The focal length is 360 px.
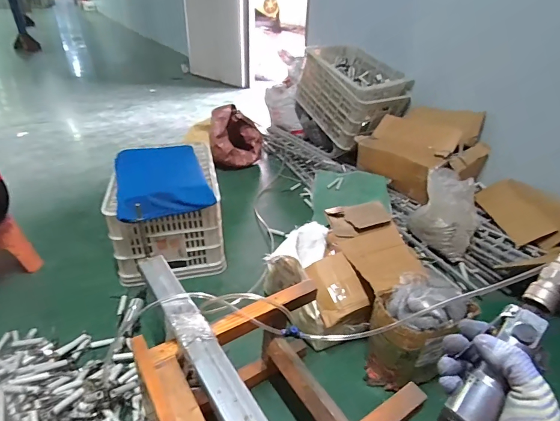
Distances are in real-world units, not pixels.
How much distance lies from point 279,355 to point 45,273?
2.956 feet

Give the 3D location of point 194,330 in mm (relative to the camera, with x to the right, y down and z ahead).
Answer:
(-160, 225, 683)

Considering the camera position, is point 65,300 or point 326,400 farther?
point 65,300

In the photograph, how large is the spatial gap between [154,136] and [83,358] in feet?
5.006

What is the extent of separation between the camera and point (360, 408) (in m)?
0.928

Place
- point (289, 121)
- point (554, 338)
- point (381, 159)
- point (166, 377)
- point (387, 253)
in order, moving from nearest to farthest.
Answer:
point (166, 377), point (387, 253), point (554, 338), point (381, 159), point (289, 121)

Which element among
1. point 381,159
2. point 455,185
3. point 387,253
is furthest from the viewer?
point 381,159

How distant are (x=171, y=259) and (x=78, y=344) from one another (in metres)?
0.345

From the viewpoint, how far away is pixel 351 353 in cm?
96.1

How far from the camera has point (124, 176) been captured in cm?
117.4

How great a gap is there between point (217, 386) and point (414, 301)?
0.477m

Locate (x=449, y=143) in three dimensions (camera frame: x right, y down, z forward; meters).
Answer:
(0.686, -0.272, 1.475)

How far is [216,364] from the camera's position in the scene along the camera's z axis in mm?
629

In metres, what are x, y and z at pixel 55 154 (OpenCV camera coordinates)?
(-1.344, -0.336, 2.177)

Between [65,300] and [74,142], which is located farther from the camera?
[74,142]

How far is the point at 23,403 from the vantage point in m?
0.780

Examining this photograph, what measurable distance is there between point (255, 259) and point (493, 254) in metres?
0.859

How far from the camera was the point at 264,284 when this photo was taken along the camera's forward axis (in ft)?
3.864

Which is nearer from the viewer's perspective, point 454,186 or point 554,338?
point 554,338

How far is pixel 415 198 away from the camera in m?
1.557

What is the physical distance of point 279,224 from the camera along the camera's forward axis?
5.352ft

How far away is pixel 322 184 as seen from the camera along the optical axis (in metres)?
1.712

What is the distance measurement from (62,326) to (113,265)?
251 millimetres
